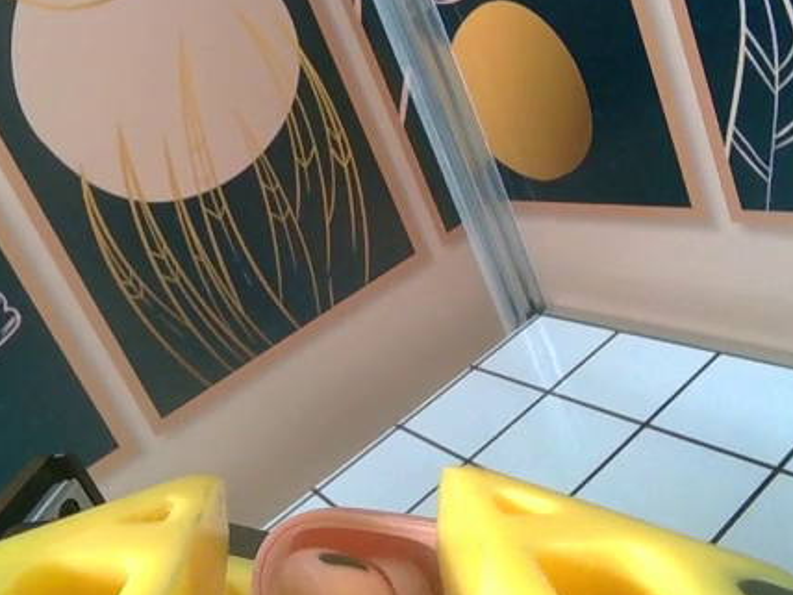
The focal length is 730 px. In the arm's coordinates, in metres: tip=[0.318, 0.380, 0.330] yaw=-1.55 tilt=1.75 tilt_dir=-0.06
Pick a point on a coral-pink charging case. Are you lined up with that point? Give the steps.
Coral-pink charging case: at (369, 536)
Where the gripper would land, going straight down: (351, 543)
Offset right in the image: about 0.003 m
Offset up in the image: about 0.001 m
Image right, in the arm's axes = (cos(yaw), sin(yaw)) = (cos(-1.55), sin(-1.55)) = (0.021, -1.000)
Image up, in the arm's axes = (-sin(yaw), cos(yaw)) = (1.000, 0.021)
Move = offset right * image right + offset up * image up = 0.003 * (0.021, -1.000) + 0.001 * (1.000, 0.021) = (0.001, -0.003) m
Target = tip + move = (0.318, 0.380) + (0.001, -0.003) = (0.319, 0.377) m
Length of the move = sqrt(0.001^2 + (-0.003)^2) = 0.003 m
Lined up (within 0.02 m)? 0.003 < 0.02, so yes
